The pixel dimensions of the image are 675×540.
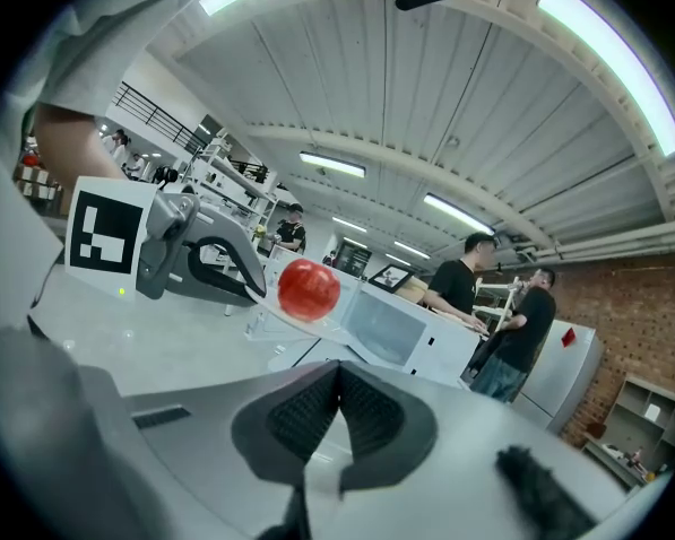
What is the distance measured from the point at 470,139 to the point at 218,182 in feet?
12.687

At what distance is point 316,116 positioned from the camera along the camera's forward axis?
194.3 cm

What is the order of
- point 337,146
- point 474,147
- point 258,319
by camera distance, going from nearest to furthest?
1. point 258,319
2. point 474,147
3. point 337,146

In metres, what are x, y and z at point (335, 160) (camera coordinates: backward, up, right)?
(-2.390, 1.688, -0.044)

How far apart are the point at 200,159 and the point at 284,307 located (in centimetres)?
330.2

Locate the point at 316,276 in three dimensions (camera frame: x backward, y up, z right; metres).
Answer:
(-0.190, -0.007, -0.024)

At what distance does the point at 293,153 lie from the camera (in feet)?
9.772

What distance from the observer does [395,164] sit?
82.87 inches

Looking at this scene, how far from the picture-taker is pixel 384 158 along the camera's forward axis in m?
2.097

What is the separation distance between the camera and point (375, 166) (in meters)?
2.521

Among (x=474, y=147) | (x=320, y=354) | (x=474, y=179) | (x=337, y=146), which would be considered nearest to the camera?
(x=320, y=354)

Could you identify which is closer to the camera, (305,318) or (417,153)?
(305,318)

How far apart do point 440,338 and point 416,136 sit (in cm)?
230.5

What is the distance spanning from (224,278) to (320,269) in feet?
0.360

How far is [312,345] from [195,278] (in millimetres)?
449

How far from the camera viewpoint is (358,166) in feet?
7.652

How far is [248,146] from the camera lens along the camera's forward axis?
2.823m

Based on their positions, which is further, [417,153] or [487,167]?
[417,153]

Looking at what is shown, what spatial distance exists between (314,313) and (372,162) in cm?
292.4

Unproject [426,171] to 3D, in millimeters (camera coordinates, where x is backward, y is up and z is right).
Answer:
(-1984, 1364, 1207)

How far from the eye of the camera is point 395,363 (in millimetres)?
506

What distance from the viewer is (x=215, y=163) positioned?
2.175 metres

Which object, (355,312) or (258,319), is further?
(355,312)
